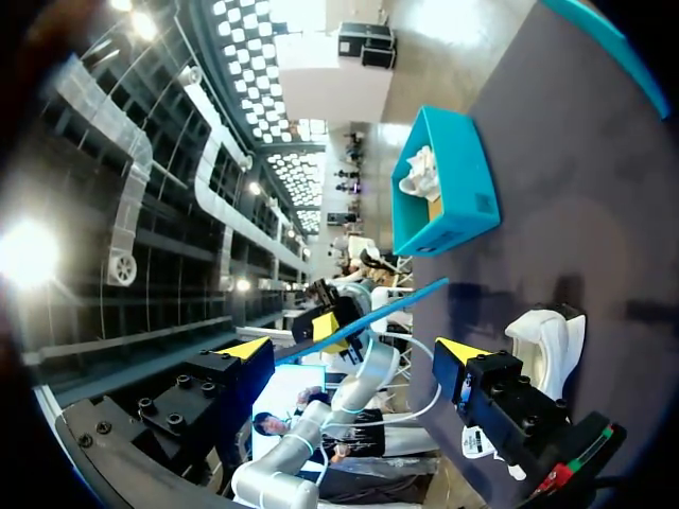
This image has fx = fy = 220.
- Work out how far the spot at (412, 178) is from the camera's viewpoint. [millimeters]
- 596 mm
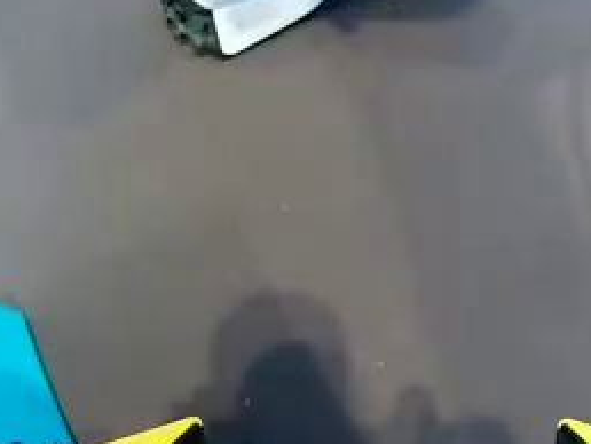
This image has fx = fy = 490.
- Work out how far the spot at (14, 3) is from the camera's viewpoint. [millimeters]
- 333 mm
